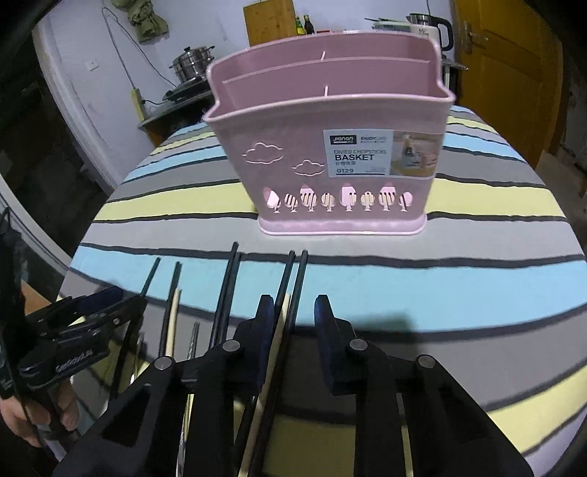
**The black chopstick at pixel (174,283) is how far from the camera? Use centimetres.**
I'd say 17.5 centimeters.

